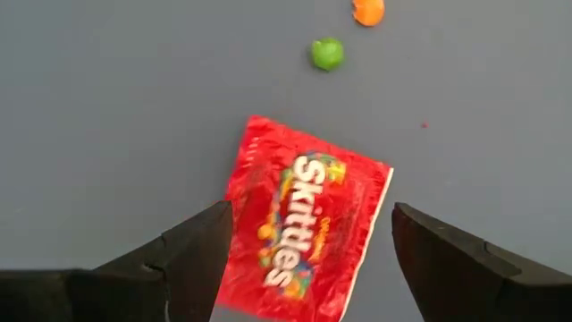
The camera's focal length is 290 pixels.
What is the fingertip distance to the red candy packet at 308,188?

0.018 meters

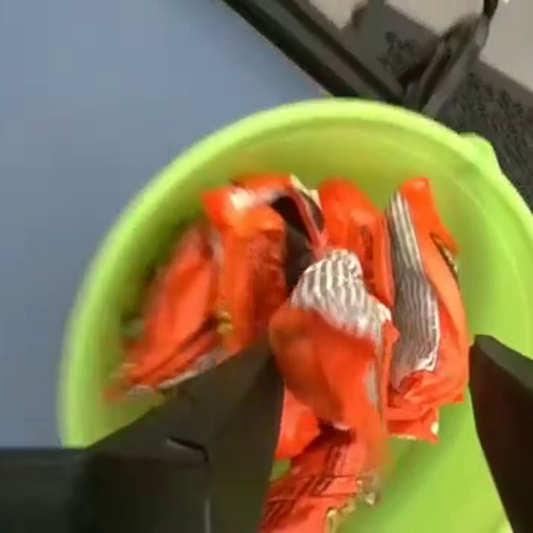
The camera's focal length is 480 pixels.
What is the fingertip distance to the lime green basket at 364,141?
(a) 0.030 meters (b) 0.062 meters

(b) 0.062 meters

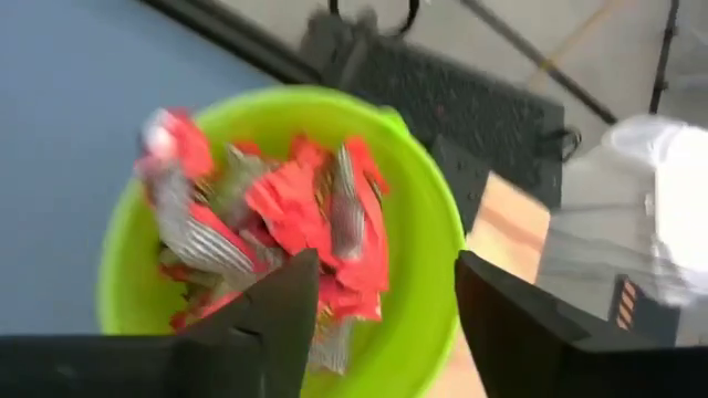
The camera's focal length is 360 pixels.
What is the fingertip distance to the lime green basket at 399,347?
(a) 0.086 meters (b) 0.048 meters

(a) 0.086 meters

